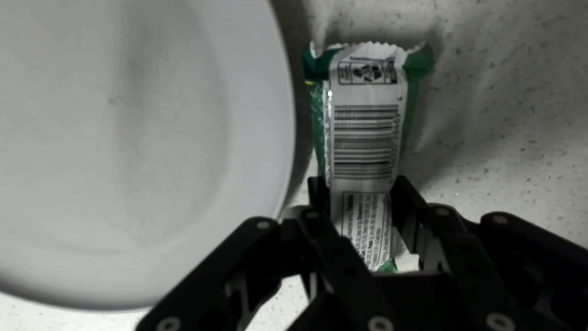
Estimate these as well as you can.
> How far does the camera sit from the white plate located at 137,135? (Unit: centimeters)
16.8
